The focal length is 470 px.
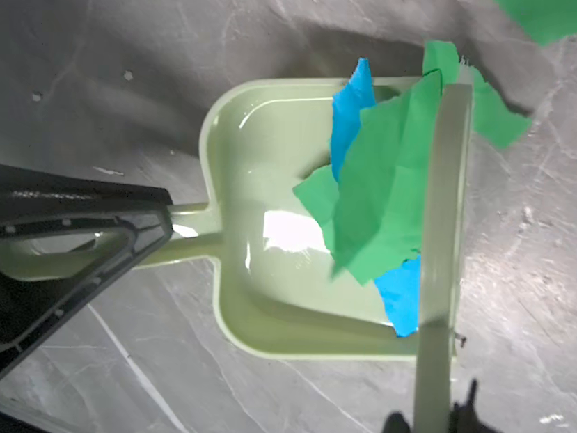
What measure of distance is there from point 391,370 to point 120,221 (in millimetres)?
147

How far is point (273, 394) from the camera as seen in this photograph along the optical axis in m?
0.29

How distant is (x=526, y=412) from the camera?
0.23 m

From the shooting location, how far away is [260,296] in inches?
9.75

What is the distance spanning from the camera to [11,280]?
0.697 feet

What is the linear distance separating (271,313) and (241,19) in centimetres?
13.2

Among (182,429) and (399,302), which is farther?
(182,429)

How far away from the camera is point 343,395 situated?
0.27 m

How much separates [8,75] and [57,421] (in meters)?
0.21

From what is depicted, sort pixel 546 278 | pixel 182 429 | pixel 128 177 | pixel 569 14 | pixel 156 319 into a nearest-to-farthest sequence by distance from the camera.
pixel 569 14 → pixel 546 278 → pixel 128 177 → pixel 156 319 → pixel 182 429

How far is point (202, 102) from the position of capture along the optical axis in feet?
0.80

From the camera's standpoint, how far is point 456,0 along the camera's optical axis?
6.98 inches

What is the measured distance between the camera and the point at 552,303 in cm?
20.1

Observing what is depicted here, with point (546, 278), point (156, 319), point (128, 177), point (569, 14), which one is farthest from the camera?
point (156, 319)

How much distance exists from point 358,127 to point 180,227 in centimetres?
8.7

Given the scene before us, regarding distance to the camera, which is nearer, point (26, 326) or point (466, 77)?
point (466, 77)

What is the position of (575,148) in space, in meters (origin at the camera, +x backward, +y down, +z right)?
(-0.175, -0.026, 0.121)

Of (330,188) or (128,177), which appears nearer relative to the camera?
(330,188)

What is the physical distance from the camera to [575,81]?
6.55 inches

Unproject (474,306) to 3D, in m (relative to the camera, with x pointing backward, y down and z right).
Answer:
(-0.219, 0.042, 0.091)

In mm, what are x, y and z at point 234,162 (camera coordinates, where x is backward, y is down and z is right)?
(-228, -24, -21)

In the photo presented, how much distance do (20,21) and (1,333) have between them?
0.15 m

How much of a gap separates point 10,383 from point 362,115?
1.025ft
